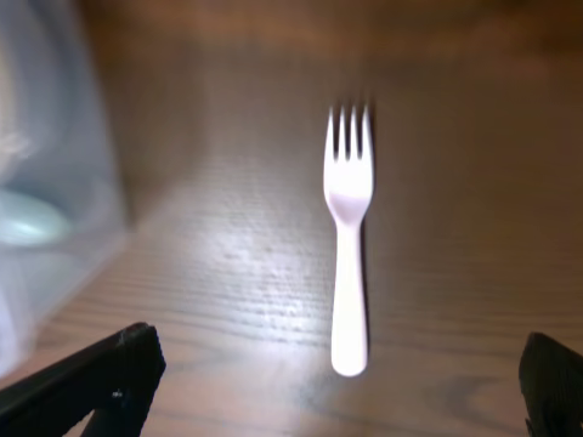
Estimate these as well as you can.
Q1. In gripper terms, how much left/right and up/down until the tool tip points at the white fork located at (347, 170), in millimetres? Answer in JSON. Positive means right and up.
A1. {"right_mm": 6, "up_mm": 8}

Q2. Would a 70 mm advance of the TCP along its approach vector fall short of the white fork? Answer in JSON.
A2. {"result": true}

